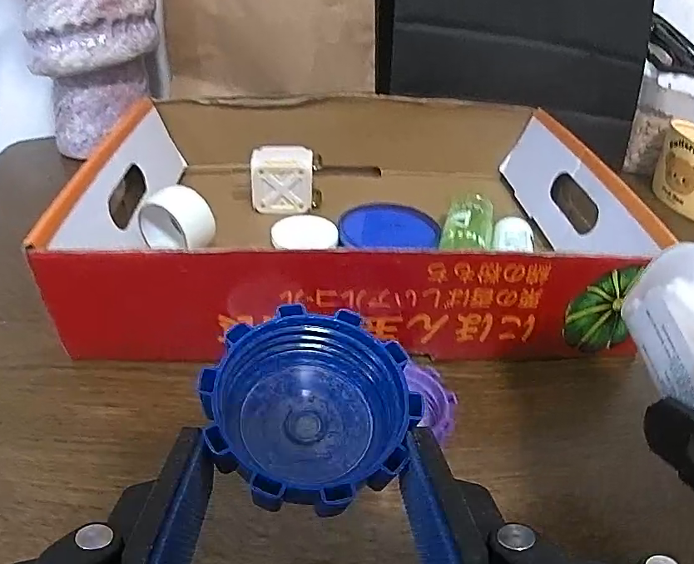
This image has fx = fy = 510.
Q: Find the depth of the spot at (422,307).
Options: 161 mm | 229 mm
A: 229 mm
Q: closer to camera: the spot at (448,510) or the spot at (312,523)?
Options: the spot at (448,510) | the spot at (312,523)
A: the spot at (448,510)
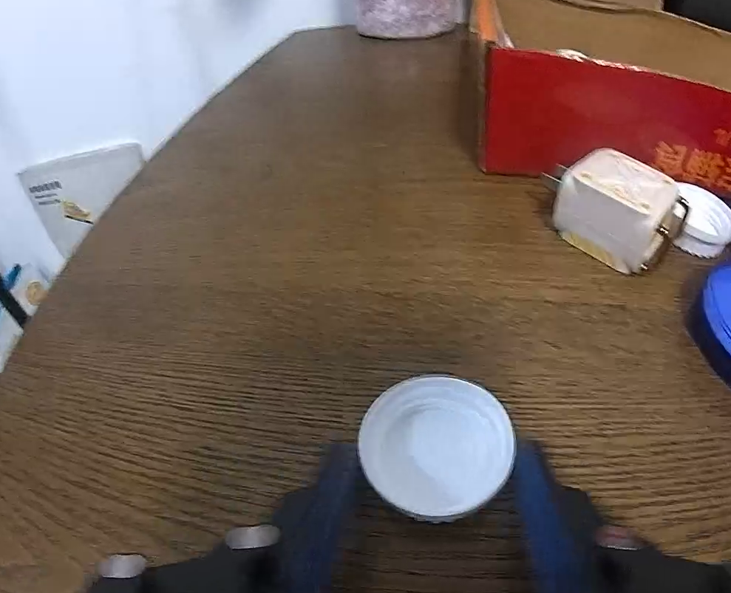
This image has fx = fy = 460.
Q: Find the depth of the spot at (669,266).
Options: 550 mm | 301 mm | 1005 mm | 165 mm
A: 165 mm
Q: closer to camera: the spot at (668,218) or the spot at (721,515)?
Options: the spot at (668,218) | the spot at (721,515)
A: the spot at (721,515)
